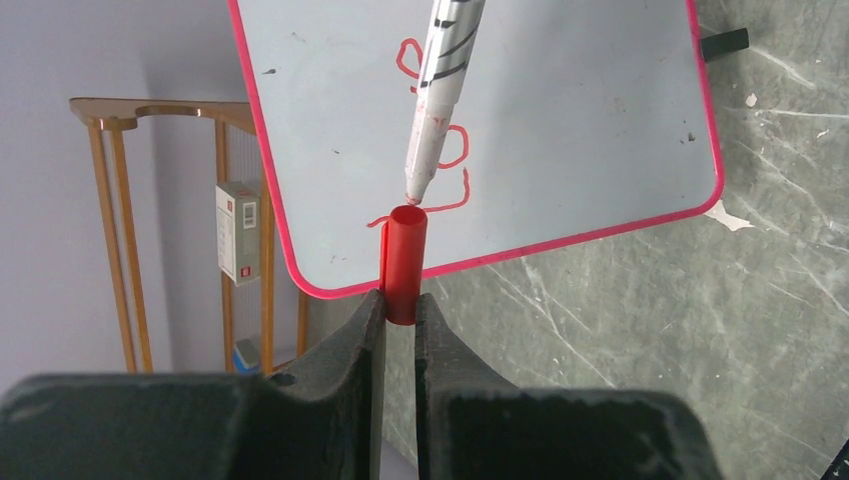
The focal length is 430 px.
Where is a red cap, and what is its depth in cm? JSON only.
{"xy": [404, 229], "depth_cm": 11.6}
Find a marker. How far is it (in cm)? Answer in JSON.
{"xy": [461, 34], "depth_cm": 8.8}
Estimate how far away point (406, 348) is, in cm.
9.1
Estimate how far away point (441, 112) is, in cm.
9.8
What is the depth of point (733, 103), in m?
0.307
